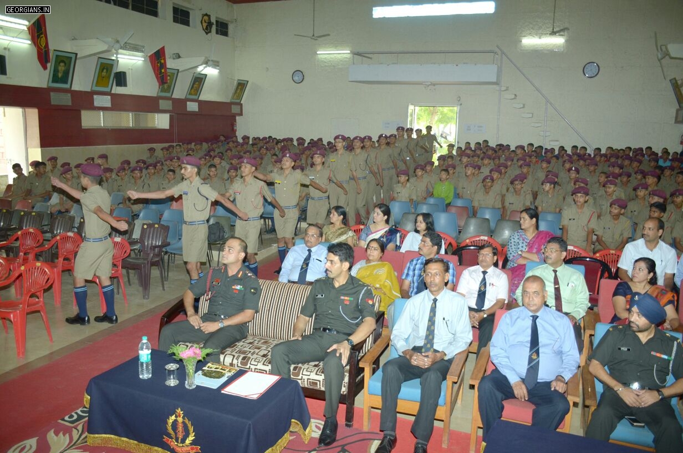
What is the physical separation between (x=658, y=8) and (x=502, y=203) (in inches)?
391

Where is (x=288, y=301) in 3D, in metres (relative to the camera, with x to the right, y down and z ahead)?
(-0.46, 0.65, 4.45)

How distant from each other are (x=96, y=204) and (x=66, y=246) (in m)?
1.30

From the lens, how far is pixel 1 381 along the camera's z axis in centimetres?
434

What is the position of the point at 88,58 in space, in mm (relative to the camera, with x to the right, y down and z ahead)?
(-6668, -4443, 13539)

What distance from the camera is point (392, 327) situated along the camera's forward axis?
4.22 m

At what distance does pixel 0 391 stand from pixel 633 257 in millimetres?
5891

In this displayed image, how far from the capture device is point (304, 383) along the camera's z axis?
3785 millimetres

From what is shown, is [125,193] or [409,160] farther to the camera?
[409,160]

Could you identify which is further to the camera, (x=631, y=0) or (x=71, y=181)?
(x=631, y=0)

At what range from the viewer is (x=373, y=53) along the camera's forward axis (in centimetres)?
1748

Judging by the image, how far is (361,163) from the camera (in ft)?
33.1

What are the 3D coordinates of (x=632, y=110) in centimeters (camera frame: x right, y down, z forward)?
(849, -337, 1497)

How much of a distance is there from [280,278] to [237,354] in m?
1.38

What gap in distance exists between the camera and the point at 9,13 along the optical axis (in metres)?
11.3

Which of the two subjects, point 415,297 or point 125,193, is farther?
point 125,193

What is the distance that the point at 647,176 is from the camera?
832 cm

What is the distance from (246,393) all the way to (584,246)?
17.9 feet

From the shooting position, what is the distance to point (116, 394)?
10.5ft

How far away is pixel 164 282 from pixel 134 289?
0.42 m

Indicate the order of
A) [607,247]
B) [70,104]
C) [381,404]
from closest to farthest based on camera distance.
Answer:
[381,404], [607,247], [70,104]

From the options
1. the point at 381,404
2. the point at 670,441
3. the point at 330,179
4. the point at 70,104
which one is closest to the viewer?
the point at 670,441

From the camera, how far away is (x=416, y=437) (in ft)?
11.3
